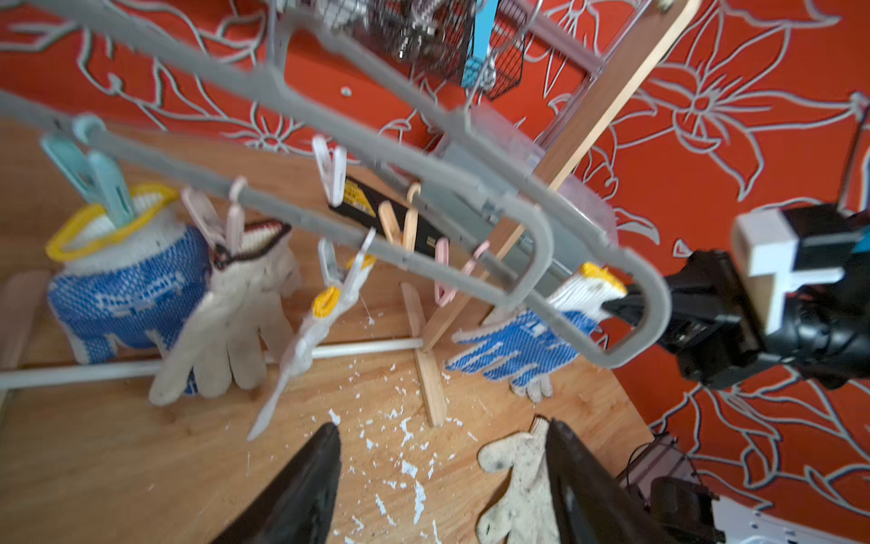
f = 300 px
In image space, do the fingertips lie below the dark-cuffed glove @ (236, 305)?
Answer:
Yes
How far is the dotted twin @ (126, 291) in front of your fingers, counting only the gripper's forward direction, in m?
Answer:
0.131 m
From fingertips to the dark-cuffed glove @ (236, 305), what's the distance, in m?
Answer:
0.240 m
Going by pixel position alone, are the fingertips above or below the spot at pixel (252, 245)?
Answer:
Below
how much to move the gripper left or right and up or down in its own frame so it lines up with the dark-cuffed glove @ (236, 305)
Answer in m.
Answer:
0.174 m to the left, then 0.060 m down
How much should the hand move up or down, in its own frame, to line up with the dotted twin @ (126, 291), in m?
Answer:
0.032 m down
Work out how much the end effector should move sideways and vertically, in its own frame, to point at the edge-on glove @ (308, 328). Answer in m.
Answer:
0.109 m to the left, then 0.071 m down
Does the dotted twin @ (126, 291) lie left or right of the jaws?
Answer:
Left
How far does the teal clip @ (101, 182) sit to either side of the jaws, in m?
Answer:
0.202 m to the left
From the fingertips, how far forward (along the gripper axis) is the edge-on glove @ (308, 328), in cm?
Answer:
13.9 cm
